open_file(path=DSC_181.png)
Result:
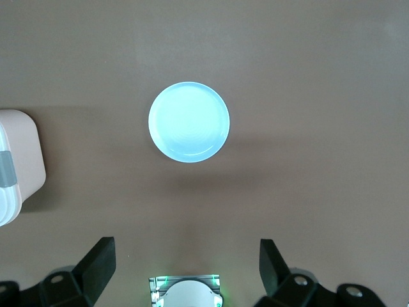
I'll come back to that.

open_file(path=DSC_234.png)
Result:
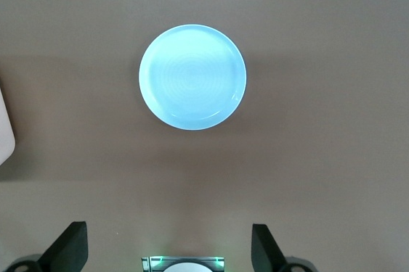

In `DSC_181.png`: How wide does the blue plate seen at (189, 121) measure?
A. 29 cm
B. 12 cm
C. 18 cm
C
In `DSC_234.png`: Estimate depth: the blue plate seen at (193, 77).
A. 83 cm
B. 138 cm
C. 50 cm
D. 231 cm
C
